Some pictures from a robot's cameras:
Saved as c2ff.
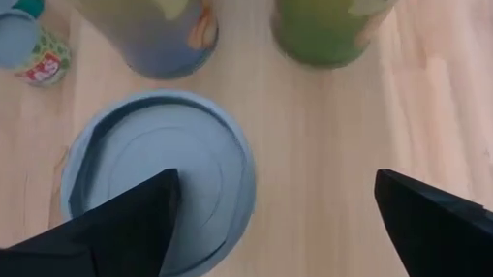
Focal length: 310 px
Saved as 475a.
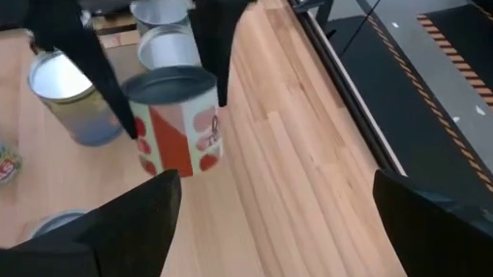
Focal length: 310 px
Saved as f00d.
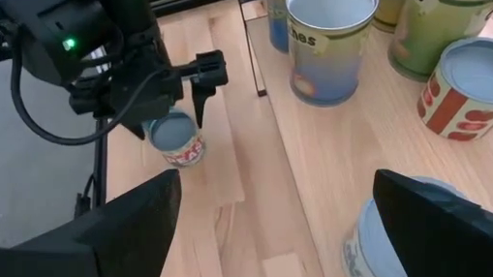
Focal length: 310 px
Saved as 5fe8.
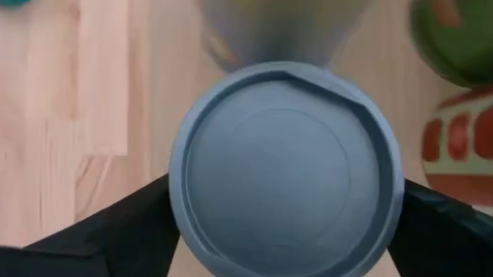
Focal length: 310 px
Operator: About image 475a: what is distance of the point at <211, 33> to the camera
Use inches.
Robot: 8.6 inches
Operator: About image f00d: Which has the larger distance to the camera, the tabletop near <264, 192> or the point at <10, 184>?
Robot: the point at <10, 184>
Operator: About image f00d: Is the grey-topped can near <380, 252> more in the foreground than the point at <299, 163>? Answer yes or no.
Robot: yes
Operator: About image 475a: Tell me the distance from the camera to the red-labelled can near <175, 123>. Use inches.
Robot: 7.7 inches
